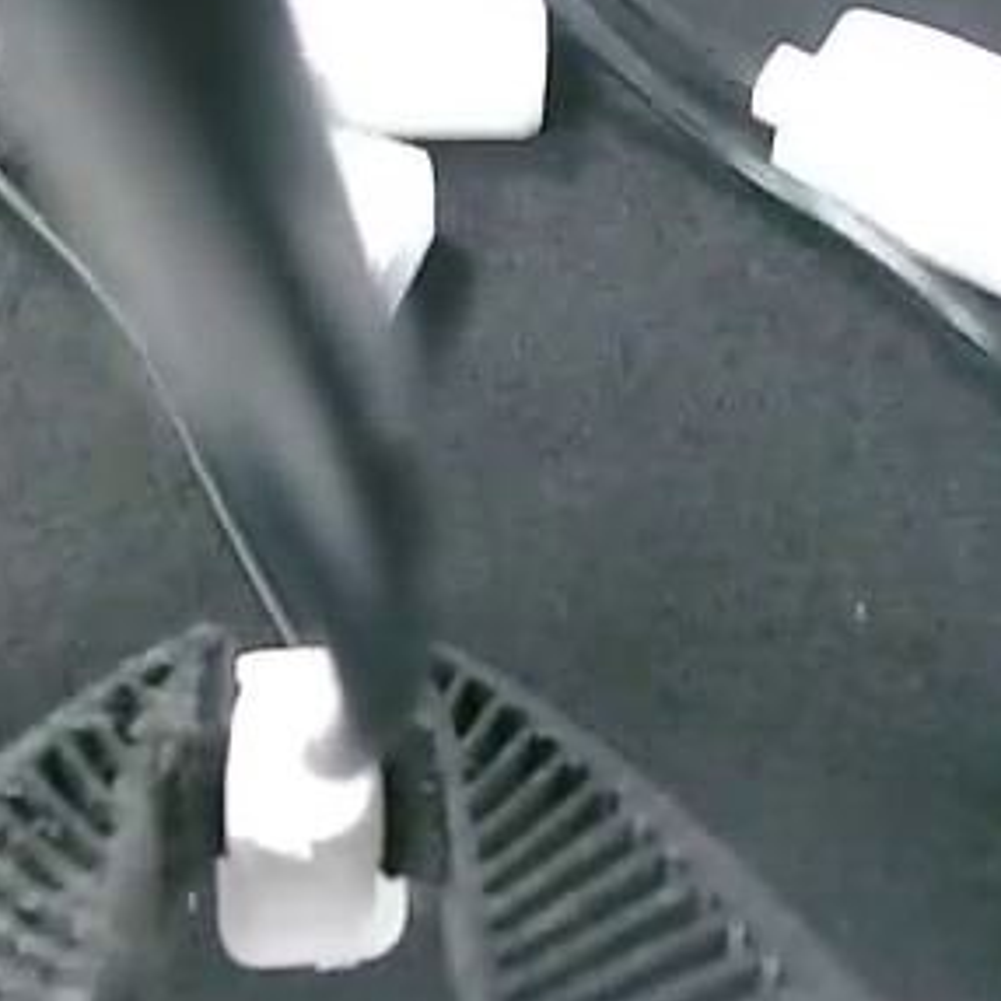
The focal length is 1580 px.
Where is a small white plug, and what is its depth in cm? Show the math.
Location: (299, 887)
Edges: (225, 810), (383, 810)
Size in the image = 383 - 225 = 158 px
Physical size: about 1.2 cm
Distance from the camera = focal length * physical size / size in the image = 1580 * 1.2 / 158 = 12.0 cm
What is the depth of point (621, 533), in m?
0.25
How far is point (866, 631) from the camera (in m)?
0.24
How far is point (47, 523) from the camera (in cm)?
26.0
